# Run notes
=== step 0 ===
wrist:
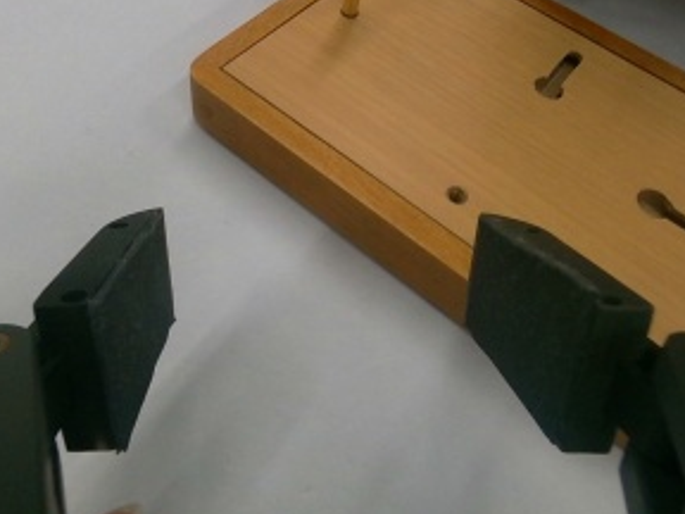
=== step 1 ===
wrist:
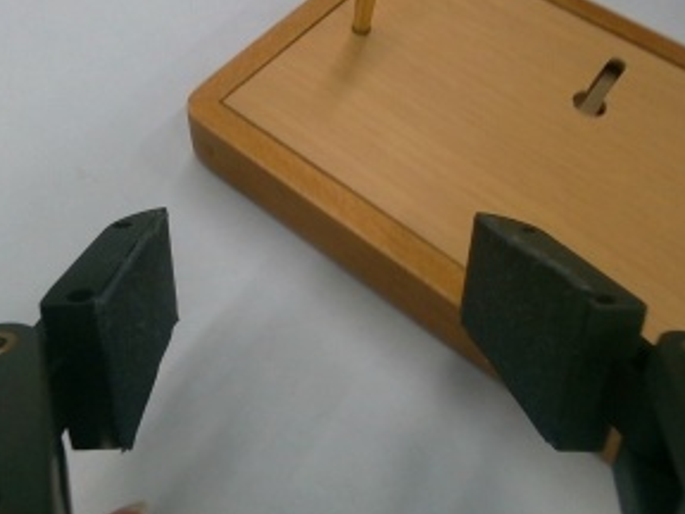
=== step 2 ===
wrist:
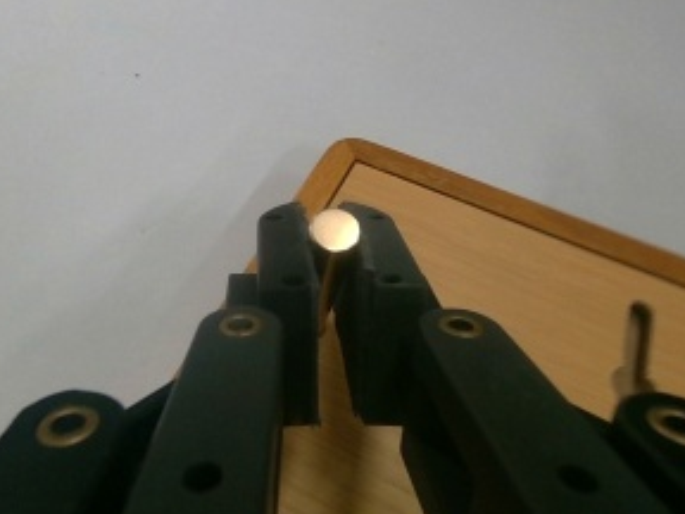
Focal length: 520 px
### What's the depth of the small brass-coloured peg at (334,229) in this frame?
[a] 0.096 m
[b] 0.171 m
a

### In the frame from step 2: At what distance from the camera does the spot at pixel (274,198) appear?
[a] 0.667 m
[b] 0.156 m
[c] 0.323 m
b

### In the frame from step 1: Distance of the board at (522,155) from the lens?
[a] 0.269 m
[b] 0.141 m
b

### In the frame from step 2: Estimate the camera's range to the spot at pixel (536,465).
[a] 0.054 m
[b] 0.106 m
a

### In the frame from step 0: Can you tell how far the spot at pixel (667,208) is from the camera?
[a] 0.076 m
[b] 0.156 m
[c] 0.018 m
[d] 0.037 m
b

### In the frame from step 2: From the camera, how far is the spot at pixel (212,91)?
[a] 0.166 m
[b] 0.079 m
a

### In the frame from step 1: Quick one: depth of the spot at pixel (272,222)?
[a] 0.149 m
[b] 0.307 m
a

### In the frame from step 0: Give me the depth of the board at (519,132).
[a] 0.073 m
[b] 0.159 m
b

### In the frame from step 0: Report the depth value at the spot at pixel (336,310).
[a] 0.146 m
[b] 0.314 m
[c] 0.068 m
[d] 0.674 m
a

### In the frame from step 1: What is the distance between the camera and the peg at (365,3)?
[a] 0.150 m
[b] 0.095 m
a

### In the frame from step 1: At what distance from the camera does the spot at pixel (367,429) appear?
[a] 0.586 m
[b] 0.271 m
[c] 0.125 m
c

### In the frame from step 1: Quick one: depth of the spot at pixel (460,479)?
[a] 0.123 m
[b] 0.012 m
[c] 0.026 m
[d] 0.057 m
a

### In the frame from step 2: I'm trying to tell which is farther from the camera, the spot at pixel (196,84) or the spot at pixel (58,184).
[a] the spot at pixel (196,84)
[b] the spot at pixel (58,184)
a

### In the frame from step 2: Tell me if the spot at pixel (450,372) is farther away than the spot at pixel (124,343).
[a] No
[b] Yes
a

